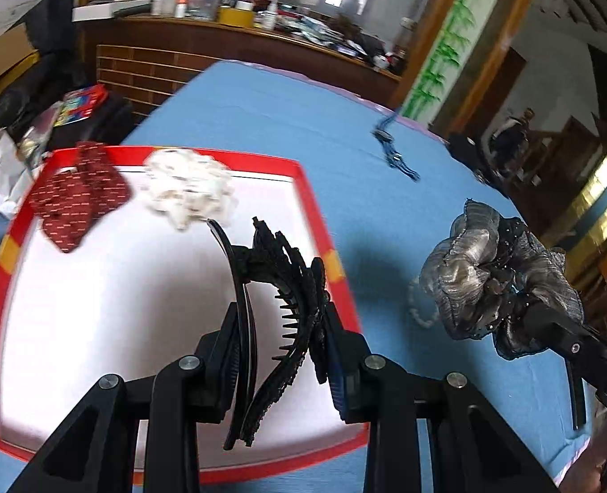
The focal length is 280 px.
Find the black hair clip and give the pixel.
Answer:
[280,298]

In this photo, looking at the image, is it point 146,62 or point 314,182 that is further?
point 146,62

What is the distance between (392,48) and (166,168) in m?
0.90

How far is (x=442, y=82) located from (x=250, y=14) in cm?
73.4

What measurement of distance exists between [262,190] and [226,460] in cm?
23.8

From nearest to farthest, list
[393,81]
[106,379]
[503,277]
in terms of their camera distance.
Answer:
[106,379], [503,277], [393,81]

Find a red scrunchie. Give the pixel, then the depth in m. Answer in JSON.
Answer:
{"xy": [79, 199], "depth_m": 0.154}

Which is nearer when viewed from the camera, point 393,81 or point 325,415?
point 325,415

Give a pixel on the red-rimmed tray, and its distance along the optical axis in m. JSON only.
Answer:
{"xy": [312, 210], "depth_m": 0.254}

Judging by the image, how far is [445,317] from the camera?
0.13 metres

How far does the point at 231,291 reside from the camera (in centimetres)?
19.4

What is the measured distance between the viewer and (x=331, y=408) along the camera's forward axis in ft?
0.56

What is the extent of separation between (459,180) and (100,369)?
687mm

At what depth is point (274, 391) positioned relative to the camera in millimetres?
99

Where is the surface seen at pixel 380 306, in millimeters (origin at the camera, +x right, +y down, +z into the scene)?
(73, 56, 247)

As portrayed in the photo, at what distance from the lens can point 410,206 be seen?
0.38 meters

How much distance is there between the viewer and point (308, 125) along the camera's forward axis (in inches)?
16.94

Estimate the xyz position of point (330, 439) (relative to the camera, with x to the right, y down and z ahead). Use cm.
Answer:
(2.1, 13.1, 15.3)

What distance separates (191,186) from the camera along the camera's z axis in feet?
0.59

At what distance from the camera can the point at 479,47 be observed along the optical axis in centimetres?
64.7
